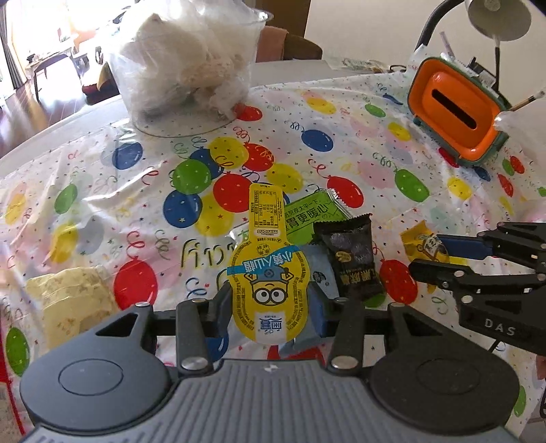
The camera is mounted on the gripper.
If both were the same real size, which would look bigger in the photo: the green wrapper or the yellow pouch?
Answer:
the yellow pouch
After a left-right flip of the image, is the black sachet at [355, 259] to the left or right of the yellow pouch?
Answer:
left
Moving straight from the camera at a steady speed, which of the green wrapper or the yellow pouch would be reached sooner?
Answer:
the yellow pouch
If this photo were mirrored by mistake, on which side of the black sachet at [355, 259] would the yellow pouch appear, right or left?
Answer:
right
